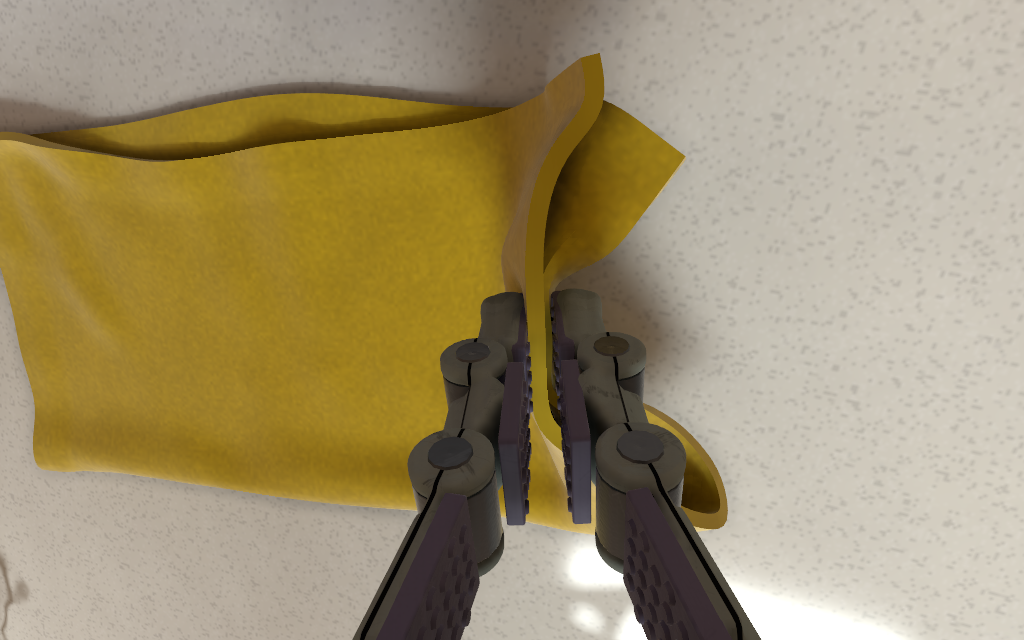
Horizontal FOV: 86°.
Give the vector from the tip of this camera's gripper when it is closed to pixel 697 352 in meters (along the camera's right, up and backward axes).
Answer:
(0.059, -0.002, -0.061)

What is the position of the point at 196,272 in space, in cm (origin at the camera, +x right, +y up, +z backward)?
(-13.2, 2.0, -23.1)

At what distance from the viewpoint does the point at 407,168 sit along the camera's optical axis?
199 mm

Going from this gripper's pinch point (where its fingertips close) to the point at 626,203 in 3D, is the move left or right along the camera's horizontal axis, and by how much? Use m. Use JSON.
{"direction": "right", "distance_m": 0.021}

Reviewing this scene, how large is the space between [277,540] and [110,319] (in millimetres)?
127

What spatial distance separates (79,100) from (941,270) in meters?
0.34

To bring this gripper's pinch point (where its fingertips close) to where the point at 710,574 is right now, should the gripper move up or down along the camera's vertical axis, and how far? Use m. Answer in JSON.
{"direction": "down", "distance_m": 0.023}

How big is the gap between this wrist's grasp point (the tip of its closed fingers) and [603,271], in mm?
73

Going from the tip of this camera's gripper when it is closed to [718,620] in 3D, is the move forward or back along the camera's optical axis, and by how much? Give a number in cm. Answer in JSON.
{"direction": "back", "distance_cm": 7.3}

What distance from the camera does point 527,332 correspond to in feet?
0.44

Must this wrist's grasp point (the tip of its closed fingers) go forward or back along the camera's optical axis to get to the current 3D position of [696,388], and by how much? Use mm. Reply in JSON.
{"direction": "forward", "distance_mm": 64}

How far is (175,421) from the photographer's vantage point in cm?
25.2

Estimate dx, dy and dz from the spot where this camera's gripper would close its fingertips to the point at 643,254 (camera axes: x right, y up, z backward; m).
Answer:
(0.039, 0.033, -0.057)

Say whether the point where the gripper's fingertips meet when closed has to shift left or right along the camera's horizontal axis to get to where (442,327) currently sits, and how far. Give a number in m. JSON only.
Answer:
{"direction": "left", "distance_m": 0.034}

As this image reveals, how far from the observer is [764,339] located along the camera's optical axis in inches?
7.64

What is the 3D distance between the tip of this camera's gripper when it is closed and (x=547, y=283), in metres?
0.02

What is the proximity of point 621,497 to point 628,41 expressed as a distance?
6.02 inches

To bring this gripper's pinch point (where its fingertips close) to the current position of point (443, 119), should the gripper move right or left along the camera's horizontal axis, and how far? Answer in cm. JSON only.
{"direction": "left", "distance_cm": 3.2}

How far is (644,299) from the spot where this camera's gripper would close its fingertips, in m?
0.07

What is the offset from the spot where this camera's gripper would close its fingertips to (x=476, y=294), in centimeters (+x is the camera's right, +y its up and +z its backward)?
(-2.1, 2.0, -6.6)
